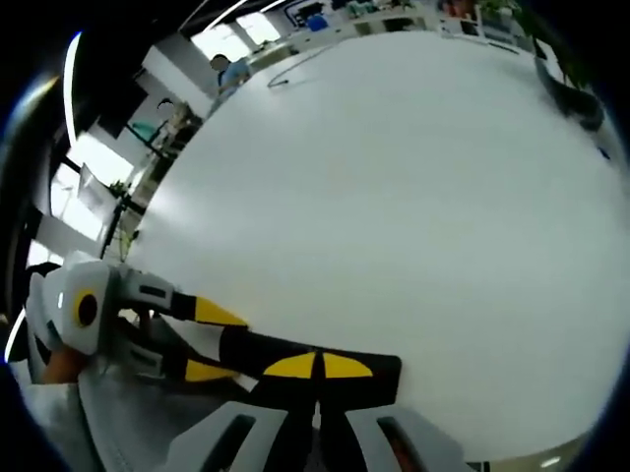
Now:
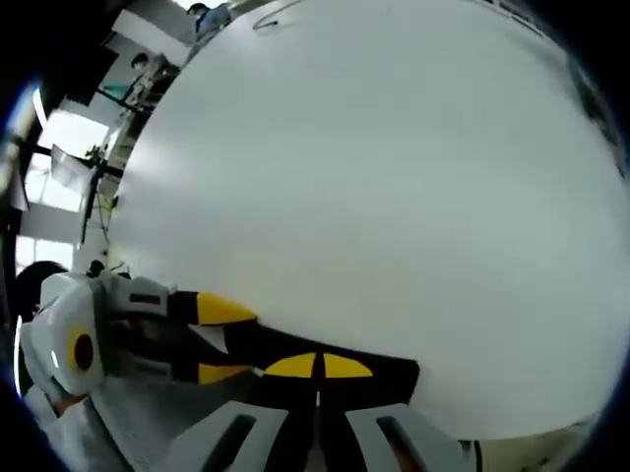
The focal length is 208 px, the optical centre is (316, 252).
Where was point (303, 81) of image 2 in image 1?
[305, 135]
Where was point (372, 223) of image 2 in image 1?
[355, 246]
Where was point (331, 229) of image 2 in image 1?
[320, 254]
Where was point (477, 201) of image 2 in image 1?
[452, 215]
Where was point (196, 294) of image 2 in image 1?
[195, 298]
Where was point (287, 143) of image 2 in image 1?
[289, 187]
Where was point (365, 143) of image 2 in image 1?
[351, 182]
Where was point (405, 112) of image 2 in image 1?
[385, 152]
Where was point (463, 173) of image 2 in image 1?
[436, 194]
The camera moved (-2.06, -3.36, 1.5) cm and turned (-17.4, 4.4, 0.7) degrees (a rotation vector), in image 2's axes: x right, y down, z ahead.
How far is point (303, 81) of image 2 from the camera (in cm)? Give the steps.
Same point in image 1: (305, 135)
Lens distortion: too large to triangulate
Depth by eye ≈ 18.2 cm
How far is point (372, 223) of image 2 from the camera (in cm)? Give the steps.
Same point in image 1: (355, 246)
Lens distortion: small
With the camera's turn undone = (355, 246) rotated by (17.4, -4.4, -0.7) degrees = (340, 180)
Parallax in y = 180 - 223 = -43 px
Pixels from centre = 180 - 252 = -72 px
Depth = (focal length * move down - pixels from centre * move ahead) / parallax = (208 * (-3.36) - (-72) * 1.5) / (-43) = (-698.88 - (-108)) / (-43) = -590.88 / (-43) = 13.7 cm
